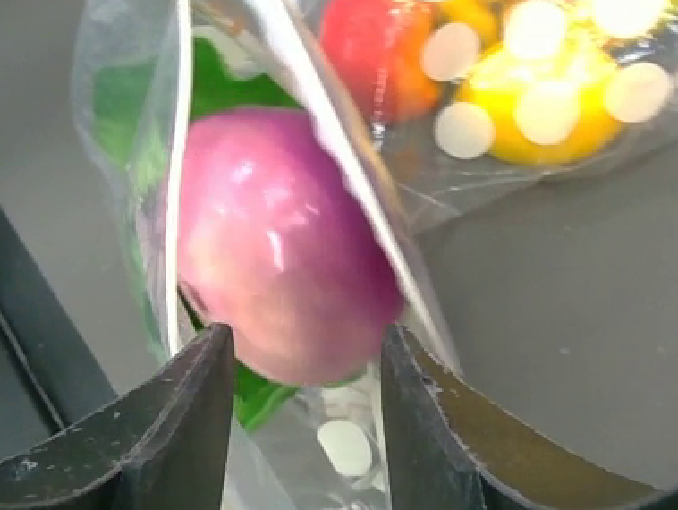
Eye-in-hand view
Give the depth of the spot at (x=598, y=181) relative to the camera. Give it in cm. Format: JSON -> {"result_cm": 38}
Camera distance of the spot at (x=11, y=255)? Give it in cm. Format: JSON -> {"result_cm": 42}
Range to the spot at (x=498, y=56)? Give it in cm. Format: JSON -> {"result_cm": 34}
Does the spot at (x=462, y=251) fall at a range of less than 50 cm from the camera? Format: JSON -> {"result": true}
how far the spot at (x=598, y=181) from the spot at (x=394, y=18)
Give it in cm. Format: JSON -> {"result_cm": 14}
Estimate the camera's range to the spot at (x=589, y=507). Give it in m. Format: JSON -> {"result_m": 0.06}
